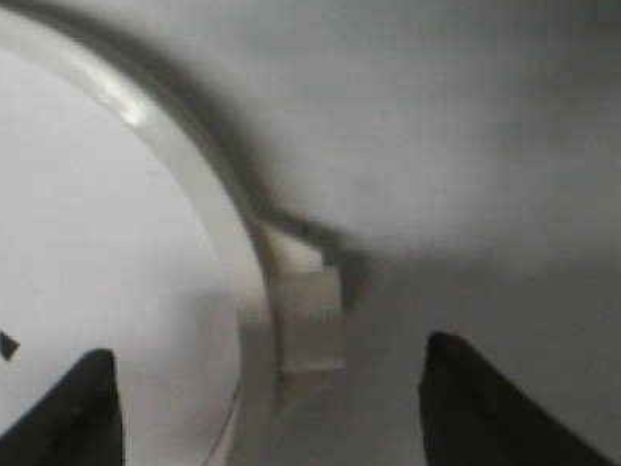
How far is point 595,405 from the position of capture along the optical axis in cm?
15.6

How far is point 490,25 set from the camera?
139 mm

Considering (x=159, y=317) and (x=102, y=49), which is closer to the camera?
(x=102, y=49)

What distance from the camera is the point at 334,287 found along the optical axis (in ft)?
0.44

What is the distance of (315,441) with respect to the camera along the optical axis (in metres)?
0.15

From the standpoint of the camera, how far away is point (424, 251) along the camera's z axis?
0.15 metres

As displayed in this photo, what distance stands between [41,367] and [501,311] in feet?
0.29

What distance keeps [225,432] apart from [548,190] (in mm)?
76

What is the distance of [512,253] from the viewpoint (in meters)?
0.15

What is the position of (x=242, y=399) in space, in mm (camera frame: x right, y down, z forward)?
(-12, 28, 132)

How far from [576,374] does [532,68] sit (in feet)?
0.19

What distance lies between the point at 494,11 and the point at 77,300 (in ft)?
0.31

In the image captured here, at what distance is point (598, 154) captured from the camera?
0.477 ft

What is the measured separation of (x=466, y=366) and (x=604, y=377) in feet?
0.20

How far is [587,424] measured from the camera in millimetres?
156

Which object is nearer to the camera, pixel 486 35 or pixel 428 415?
pixel 428 415

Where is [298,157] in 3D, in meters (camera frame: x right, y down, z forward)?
(-0.002, -0.014, 0.142)

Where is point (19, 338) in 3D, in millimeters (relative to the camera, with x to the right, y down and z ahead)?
(-56, 20, 148)

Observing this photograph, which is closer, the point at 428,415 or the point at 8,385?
the point at 428,415

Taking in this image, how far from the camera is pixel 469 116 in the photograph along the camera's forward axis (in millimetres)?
143

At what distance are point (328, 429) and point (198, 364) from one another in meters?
0.03
